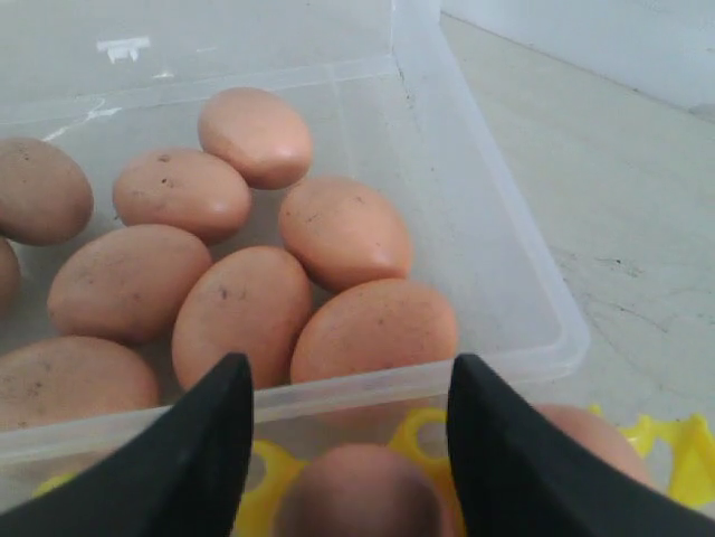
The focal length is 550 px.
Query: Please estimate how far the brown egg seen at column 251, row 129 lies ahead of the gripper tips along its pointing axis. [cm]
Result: 13.9 cm
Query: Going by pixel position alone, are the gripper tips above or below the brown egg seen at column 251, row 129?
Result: below
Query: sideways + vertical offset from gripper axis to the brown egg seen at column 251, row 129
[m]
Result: left: 0.042 m and up: 0.035 m
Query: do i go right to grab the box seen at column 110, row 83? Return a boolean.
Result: false
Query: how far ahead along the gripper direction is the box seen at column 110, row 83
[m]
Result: 0.234 m
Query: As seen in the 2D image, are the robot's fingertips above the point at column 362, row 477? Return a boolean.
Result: true
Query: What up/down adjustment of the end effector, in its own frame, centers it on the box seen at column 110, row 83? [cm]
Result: up: 4.7 cm
